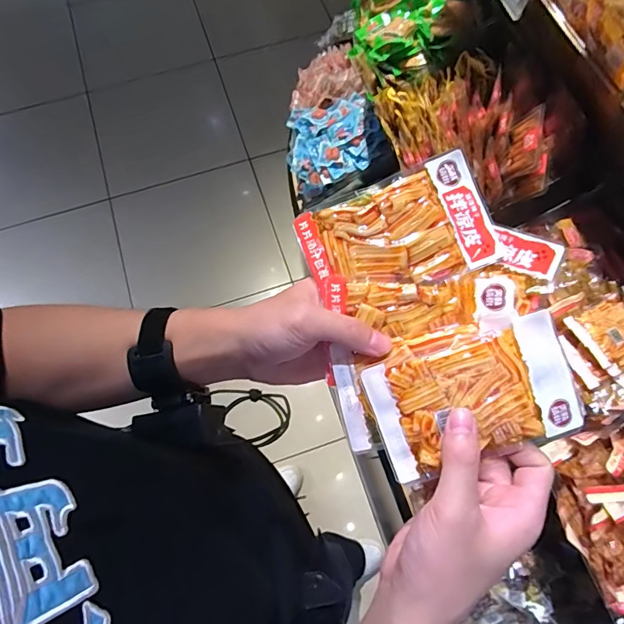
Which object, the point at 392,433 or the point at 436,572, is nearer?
the point at 436,572

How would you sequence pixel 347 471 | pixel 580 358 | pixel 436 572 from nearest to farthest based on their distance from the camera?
pixel 436 572
pixel 580 358
pixel 347 471

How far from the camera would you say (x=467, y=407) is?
270 mm

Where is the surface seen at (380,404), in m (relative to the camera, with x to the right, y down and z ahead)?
(0.044, 0.060, 0.280)

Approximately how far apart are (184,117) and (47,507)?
7.172 ft

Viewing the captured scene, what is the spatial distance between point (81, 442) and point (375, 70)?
0.785m

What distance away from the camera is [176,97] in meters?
2.018

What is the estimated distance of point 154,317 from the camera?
0.331 meters

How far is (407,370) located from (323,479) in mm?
1237

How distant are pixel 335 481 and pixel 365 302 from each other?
1.236m

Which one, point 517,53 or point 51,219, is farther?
point 51,219

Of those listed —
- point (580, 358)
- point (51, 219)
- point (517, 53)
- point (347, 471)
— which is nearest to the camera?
point (580, 358)

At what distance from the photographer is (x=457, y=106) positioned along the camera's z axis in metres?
0.686

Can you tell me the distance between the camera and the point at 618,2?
466 mm

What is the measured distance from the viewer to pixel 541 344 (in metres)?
0.270

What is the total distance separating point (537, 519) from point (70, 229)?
1922 mm

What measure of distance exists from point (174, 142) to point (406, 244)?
215.7 cm

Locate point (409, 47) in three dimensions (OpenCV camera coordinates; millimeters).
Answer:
(179, -487, 796)

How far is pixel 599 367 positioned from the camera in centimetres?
55.7

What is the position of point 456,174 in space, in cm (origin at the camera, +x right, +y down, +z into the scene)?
(9.8, -9.3, 29.4)

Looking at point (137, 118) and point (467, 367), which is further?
point (137, 118)

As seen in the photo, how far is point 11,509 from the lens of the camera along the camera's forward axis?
0.696 ft

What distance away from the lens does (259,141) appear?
230.6 centimetres
